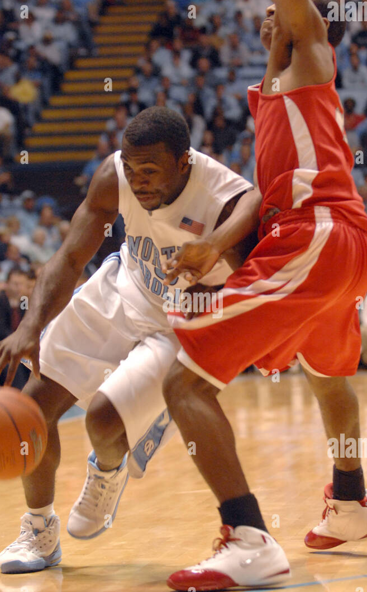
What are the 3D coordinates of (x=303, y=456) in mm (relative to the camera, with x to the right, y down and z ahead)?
(685, 916, 5273)

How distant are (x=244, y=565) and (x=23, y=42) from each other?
13019mm

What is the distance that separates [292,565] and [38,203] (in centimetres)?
985

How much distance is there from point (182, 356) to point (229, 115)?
10.6m

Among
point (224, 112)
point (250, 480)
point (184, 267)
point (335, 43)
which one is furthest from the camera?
point (224, 112)

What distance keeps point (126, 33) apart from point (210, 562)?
13.9m

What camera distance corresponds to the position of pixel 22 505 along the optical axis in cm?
435

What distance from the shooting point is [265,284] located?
2.81 meters

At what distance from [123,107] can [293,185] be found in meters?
10.6

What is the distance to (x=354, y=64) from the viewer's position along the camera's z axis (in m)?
13.2

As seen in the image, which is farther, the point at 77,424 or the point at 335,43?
the point at 77,424

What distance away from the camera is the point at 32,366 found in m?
3.01

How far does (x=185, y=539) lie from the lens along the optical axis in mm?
3516

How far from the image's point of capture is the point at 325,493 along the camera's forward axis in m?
3.44

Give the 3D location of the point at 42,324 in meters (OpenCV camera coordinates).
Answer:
(-0.47, 0.10, 3.08)

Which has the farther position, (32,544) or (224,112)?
(224,112)

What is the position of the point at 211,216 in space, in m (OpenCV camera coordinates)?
(0.10, -0.27, 3.18)

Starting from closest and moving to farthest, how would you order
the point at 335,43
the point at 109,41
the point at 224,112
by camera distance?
the point at 335,43 < the point at 224,112 < the point at 109,41

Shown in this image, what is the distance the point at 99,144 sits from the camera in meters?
13.2

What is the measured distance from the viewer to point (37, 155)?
538 inches

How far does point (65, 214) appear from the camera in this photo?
1216cm

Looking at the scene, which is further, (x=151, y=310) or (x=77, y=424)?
(x=77, y=424)

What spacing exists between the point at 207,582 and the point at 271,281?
932 millimetres
